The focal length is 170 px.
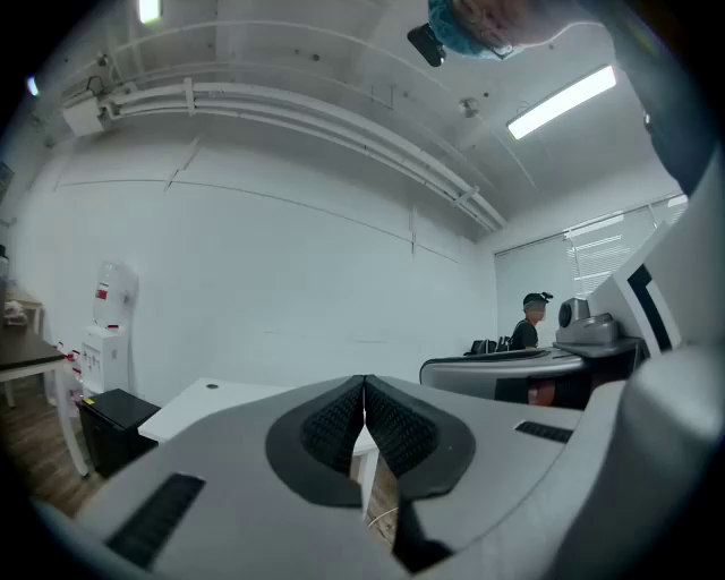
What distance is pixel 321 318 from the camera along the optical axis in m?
1.292

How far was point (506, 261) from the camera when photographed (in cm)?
195.1

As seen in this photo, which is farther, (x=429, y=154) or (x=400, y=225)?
(x=400, y=225)

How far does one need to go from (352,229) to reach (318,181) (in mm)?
593

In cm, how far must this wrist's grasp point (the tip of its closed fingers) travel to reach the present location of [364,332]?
134.6

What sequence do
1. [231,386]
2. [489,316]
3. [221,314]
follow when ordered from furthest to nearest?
[489,316] > [221,314] > [231,386]

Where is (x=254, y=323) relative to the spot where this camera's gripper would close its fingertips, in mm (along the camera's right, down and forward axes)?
(-764, 176, 979)

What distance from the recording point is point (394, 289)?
161.8 cm

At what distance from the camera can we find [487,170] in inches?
77.89

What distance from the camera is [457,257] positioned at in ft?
7.028

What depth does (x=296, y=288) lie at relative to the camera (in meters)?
1.250

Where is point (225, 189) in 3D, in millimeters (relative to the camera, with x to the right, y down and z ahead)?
(-1142, -858, 1099)

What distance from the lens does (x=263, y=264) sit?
3.847 feet

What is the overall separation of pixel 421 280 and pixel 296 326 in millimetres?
1332

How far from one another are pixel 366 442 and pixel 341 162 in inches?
90.02

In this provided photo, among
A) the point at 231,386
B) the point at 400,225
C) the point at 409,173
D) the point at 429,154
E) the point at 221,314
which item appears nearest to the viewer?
the point at 231,386

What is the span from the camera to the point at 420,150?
4.124ft

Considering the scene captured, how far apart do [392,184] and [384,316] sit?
5.205 feet

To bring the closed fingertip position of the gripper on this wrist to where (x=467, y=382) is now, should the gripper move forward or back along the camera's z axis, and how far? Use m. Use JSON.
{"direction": "back", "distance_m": 0.028}

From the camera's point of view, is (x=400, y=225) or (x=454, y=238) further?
(x=454, y=238)

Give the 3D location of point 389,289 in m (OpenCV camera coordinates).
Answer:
(0.262, -0.015, 1.591)

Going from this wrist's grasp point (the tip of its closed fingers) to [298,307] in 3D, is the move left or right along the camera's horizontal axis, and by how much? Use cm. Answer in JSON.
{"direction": "left", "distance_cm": 47.8}

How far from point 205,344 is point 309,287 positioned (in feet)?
2.879

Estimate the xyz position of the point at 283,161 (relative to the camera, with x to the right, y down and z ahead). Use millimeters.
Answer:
(-753, -1265, 1350)

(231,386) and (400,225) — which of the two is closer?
(231,386)

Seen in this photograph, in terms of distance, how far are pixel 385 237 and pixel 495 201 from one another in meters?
2.117

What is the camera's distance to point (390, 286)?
160.3 cm
